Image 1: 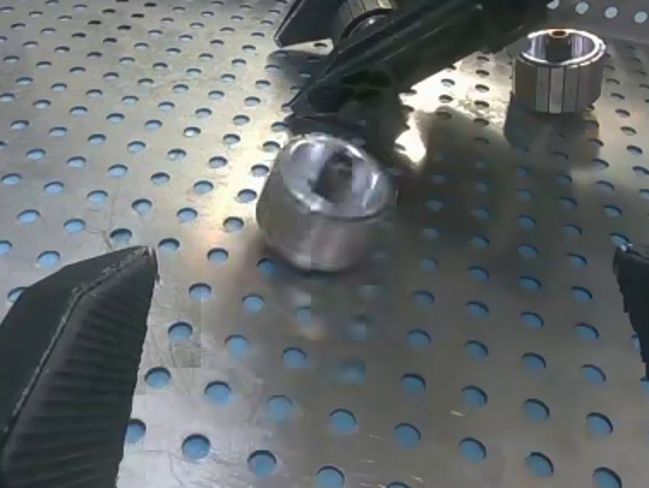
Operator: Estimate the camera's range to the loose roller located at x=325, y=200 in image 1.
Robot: 18.7 cm
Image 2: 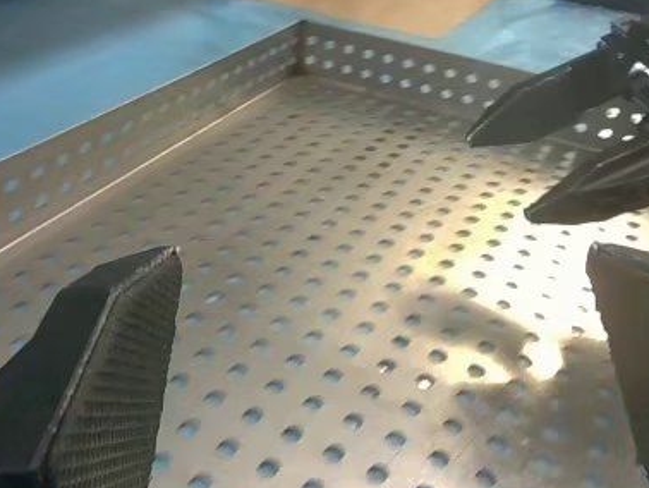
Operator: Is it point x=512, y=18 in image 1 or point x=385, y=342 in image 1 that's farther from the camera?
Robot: point x=512, y=18 in image 1
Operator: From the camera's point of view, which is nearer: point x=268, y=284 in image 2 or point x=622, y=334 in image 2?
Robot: point x=622, y=334 in image 2
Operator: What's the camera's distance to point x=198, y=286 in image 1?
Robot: 18.5 cm
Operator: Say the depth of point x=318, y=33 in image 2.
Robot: 47.0 cm
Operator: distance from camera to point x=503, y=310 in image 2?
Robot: 28.1 cm
